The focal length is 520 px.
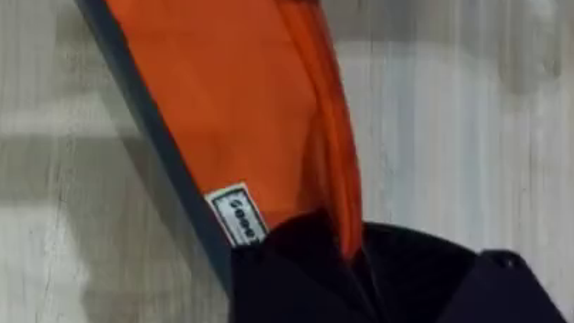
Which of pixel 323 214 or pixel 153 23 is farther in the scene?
pixel 153 23

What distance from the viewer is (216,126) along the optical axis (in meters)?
0.210

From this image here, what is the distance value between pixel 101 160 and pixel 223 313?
0.328 feet

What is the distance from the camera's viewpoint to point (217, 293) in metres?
0.262

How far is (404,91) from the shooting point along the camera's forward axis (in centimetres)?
32.1

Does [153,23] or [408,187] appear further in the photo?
[408,187]

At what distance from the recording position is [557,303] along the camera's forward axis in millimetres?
354

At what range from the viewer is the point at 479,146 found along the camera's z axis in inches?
13.38

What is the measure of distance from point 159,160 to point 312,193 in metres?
0.088

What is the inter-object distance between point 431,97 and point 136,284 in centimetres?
20.6

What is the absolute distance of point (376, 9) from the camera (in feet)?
1.045

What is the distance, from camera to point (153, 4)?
203 millimetres

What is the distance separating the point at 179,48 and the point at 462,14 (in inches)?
8.28

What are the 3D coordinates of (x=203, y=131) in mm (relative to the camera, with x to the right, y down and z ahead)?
(-35, -13, 214)

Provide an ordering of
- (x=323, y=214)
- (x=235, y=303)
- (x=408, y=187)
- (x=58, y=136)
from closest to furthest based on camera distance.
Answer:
1. (x=235, y=303)
2. (x=323, y=214)
3. (x=58, y=136)
4. (x=408, y=187)

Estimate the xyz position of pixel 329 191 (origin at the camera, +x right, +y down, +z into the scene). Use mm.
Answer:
(16, 12, 199)

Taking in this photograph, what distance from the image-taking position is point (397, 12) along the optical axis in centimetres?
32.4

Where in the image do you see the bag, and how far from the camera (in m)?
(213,57), 0.199 m
